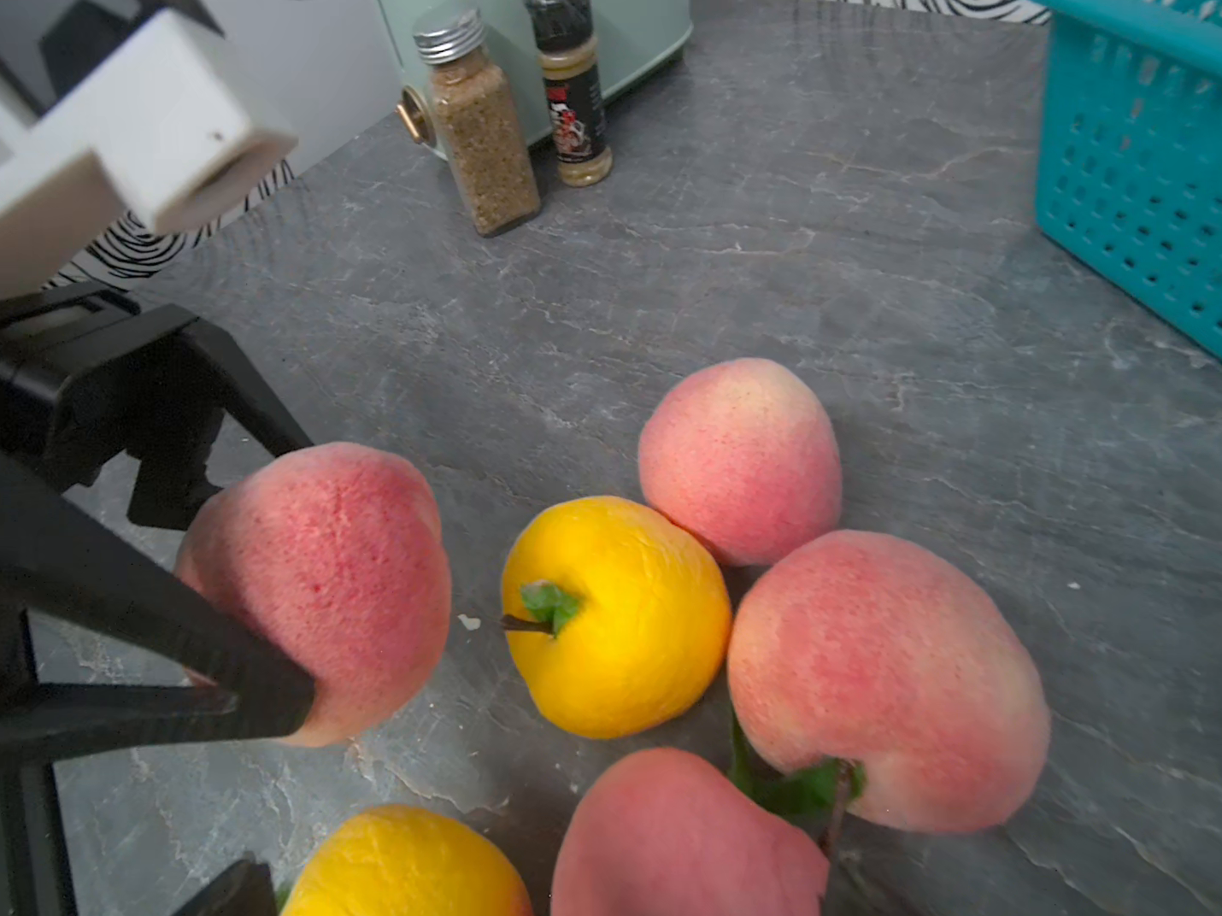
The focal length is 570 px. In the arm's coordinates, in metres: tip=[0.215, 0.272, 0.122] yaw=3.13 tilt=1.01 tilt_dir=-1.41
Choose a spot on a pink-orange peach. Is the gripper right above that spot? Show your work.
Pink-orange peach: pixel (738, 446)
Where the gripper would land: (609, 835)
Error right in the image ~ 0.048 m
Error up in the image ~ 0.108 m
Image right, in the arm's axes = (cos(yaw), sin(yaw)) = (cos(3.13), sin(3.13)) = (-1.000, 0.012)
Image up, in the arm's axes = (-sin(yaw), cos(yaw)) = (-0.012, -1.000)
Move = error right * image right + error up * image up = 0.048 * (-1.000, 0.012) + 0.108 * (-0.012, -1.000) = (-0.049, -0.107) m
Target = tip + move = (0.215, 0.272) + (-0.049, -0.107) = (0.166, 0.165) m
Distance to move = sqrt((-0.049)**2 + (-0.107)**2) = 0.118 m
Lined up (within 0.02 m)? 0.118 >= 0.02, so no
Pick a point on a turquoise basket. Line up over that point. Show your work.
Turquoise basket: pixel (1211, 161)
Where the gripper would land: (609, 835)
Error right in the image ~ 0.214 m
Error up in the image ~ 0.188 m
Image right, in the arm's axes = (cos(yaw), sin(yaw)) = (cos(3.13), sin(3.13)) = (-1.000, 0.012)
Image up, in the arm's axes = (-sin(yaw), cos(yaw)) = (-0.012, -1.000)
Move = error right * image right + error up * image up = 0.214 * (-1.000, 0.012) + 0.188 * (-0.012, -1.000) = (-0.216, -0.185) m
Target = tip + move = (0.215, 0.272) + (-0.216, -0.185) = (-0.001, 0.087) m
Distance to move = sqrt((-0.216)**2 + (-0.185)**2) = 0.284 m
Lined up before moving (within 0.02 m)? 0.284 >= 0.02, so no
